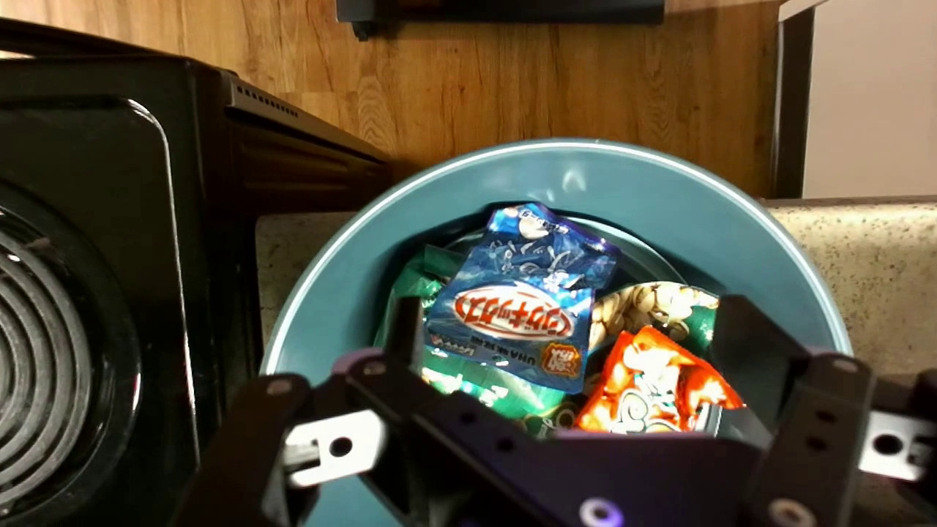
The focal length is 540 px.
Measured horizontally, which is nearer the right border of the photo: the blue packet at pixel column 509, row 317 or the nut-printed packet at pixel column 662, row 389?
the nut-printed packet
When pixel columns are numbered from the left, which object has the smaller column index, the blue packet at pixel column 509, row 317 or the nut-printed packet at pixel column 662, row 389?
the blue packet
